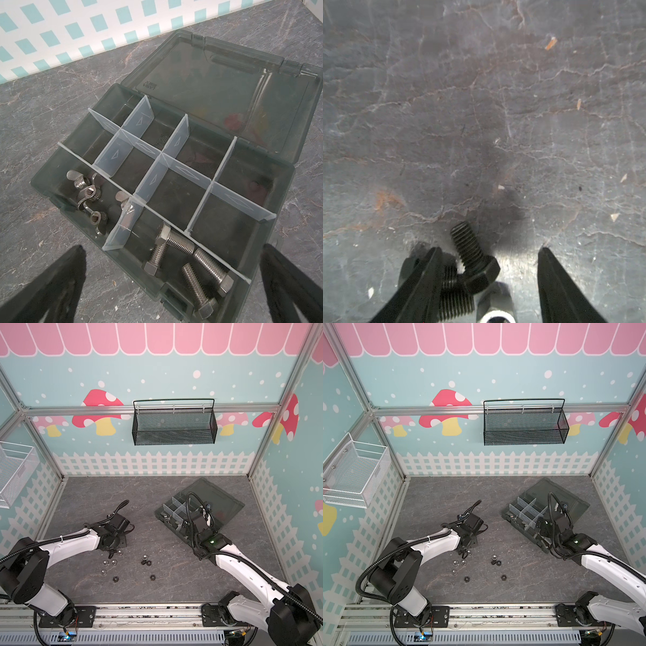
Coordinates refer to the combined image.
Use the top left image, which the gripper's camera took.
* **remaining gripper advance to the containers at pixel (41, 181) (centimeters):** 16
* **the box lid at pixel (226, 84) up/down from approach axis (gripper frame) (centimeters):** 5 up
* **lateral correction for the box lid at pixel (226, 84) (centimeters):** 10 to the right
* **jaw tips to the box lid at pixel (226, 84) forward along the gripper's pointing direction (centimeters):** 29
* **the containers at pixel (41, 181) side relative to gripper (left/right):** left
